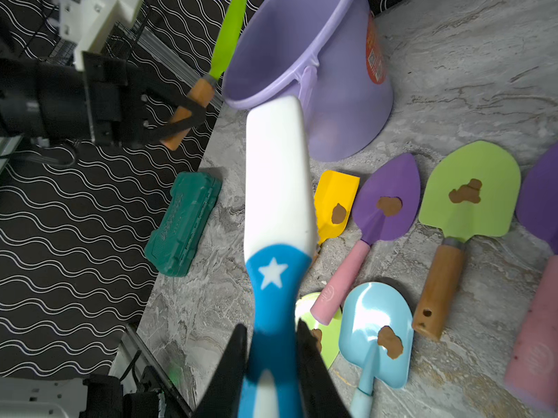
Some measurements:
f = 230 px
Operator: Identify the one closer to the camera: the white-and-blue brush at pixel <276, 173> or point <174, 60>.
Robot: I'd say the white-and-blue brush at pixel <276, 173>.
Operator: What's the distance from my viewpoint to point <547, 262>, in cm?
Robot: Looks like 20.0 cm.
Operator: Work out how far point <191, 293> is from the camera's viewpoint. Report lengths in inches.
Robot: About 20.0 in from the camera.
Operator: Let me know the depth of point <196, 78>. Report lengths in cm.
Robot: Roughly 76.0 cm.
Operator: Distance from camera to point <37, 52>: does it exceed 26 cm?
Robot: yes
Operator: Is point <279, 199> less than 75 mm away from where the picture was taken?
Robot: no
